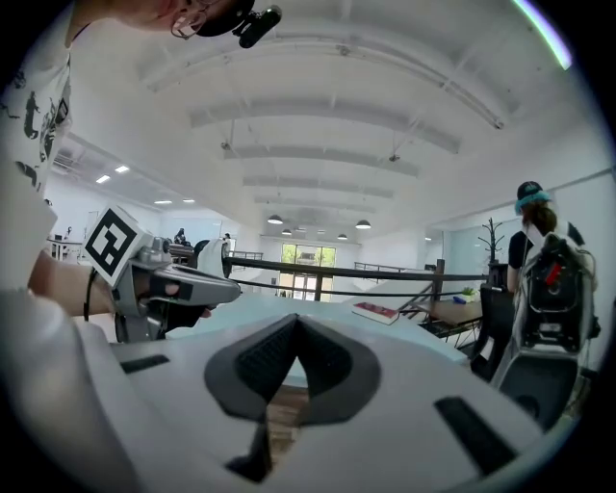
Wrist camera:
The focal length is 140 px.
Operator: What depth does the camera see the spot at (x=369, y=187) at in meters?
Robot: The camera is 4.82 m from the spot at (x=369, y=187).
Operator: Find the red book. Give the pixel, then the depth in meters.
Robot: (x=375, y=311), 0.82 m
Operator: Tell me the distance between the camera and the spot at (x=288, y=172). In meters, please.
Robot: 4.45 m.
